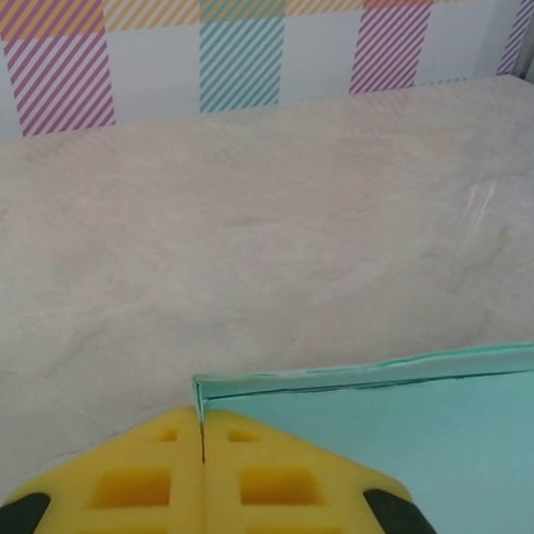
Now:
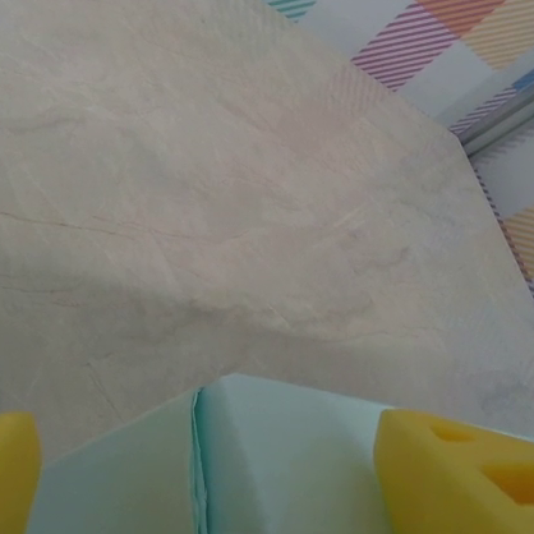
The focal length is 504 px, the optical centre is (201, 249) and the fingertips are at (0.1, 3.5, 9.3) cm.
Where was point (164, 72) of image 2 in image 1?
[163, 235]
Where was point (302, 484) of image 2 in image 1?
out of view
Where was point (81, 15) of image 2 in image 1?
[75, 240]
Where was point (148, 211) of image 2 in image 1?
[192, 371]
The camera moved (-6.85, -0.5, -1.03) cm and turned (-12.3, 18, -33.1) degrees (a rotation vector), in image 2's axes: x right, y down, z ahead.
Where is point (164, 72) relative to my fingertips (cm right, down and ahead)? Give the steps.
Same point in image 1: (163, 235)
Lens distortion: small
With the camera's turn undone = (163, 235) rotated by (12.3, -18, 33.1) degrees = (48, 56)
Shift in x = 48 - 164 = -116 px
Pixels from centre = 48 - 201 = -153 px
Depth = (focal length × move right - pixels from centre × move ahead) / shift = (504 × (-6.85) - (-153) × (-1.03)) / (-116) = (-3452.4 - 157.59) / (-116) = -3609.99 / (-116) = 31.1 cm
Right of the camera = (x - centre x) × depth / focal length = (164 - 201) × 31.1 / 504 = -2.3 cm
Down from the camera = (y - centre y) × depth / focal length = (72 - 249) × 31.1 / 504 = -10.9 cm
Offset = (right, down, depth) - fingertips = (-2.3, -10.9, 31.1) - (0.1, 3.5, 9.3) = (-2.4, -14.4, 21.8) cm
Between the fingers? no
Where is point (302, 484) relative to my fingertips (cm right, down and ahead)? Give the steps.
Same point in image 1: out of view, so can't triangulate
Depth by eye ≈ 8.8 cm
Right of the camera = (x - centre x) × depth / focal length = (302 - 201) × 8.8 / 504 = 1.8 cm
Down from the camera = (y - centre y) × depth / focal length = (484 - 249) × 8.8 / 504 = 4.1 cm
Offset = (right, down, depth) - fingertips = (1.8, 4.1, 8.8) - (0.1, 3.5, 9.3) = (1.7, 0.6, -0.5) cm
Between the fingers? yes
